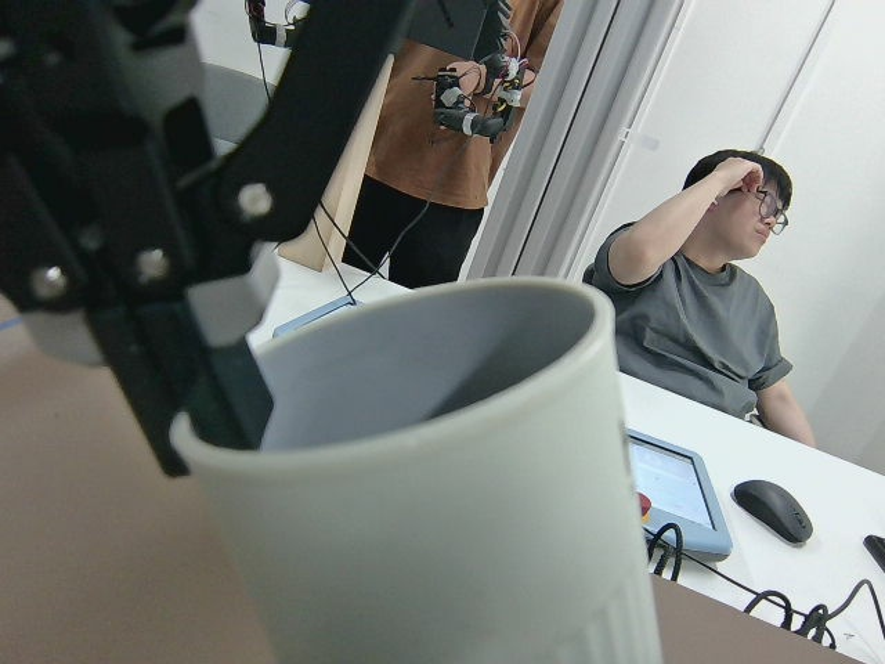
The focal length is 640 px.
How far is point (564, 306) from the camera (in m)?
0.14
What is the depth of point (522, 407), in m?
0.09
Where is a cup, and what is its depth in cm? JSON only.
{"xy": [432, 508], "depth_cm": 8.5}
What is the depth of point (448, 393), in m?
0.16
